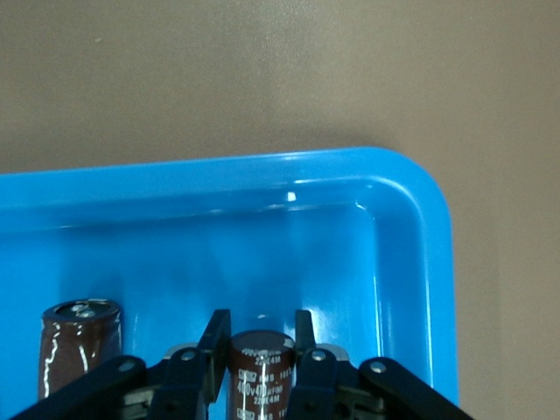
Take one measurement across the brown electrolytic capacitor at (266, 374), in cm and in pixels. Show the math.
Real size ≈ 2.4 cm
Endpoints: (230, 374), (291, 375)
Apparent size = sqrt((291 - 230)^2 + (375 - 374)^2) = 61 px
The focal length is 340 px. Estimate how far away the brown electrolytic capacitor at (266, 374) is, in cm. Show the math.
Distance from the camera = focal length * real size / apparent size = 340 * 2.4 / 61 = 13.4 cm
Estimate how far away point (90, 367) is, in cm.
14.2
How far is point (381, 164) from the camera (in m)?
0.139
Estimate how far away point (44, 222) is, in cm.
15.1
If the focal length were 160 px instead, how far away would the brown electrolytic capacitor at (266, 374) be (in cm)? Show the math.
Distance from the camera = focal length * real size / apparent size = 160 * 2.4 / 61 = 6.3 cm
